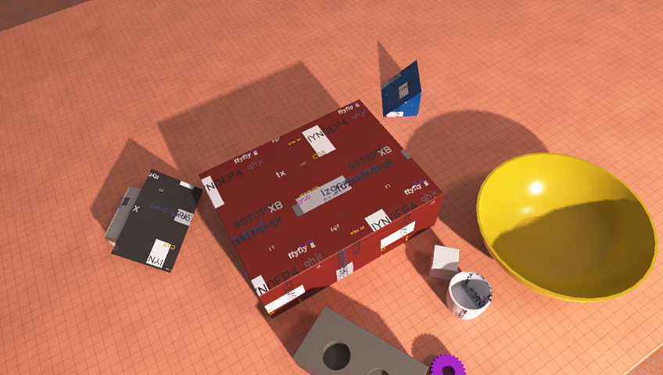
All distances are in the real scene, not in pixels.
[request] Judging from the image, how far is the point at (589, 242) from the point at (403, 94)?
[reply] 0.331 m
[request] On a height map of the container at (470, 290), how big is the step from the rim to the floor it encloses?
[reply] 0.034 m
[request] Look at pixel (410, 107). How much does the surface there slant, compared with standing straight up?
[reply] 0 deg
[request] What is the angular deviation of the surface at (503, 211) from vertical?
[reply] 51 deg
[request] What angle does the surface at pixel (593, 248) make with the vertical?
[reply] 54 deg
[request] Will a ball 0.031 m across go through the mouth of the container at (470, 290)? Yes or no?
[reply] yes
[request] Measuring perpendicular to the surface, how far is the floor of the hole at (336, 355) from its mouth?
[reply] 0.021 m
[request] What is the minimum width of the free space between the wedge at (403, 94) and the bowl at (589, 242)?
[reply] 0.173 m
